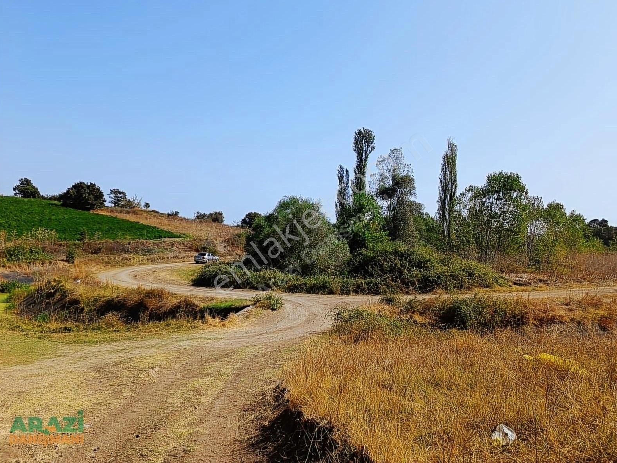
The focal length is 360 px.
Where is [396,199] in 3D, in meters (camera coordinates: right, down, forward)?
(7.78, -2.78, 31.43)

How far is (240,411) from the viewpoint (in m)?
6.09

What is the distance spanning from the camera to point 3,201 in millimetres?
50896

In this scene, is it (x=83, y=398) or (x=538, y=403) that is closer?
(x=538, y=403)

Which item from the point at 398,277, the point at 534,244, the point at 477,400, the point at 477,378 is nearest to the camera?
the point at 477,400

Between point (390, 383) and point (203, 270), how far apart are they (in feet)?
66.7

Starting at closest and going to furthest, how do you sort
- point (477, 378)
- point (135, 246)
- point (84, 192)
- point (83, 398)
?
1. point (477, 378)
2. point (83, 398)
3. point (135, 246)
4. point (84, 192)

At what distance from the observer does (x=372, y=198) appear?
94.8 feet

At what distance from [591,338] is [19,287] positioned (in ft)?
91.0

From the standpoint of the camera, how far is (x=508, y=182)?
2578 centimetres

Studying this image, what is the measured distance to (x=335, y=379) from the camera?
5.66m

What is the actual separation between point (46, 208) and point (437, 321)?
5796cm

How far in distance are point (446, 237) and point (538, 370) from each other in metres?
23.9

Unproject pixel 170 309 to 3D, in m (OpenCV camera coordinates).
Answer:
(-6.33, 3.60, 16.38)

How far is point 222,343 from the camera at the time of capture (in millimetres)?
10951

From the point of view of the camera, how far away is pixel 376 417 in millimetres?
4405

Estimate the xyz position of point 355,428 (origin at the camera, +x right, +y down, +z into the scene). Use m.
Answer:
(0.55, 2.29, 4.13)

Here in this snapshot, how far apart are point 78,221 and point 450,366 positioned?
175ft

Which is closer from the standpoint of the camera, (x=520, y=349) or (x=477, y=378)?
(x=477, y=378)

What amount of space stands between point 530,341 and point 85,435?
9.37 metres

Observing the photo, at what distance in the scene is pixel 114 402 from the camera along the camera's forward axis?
686 centimetres

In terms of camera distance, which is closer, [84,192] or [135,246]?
[135,246]

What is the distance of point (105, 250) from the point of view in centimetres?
3890
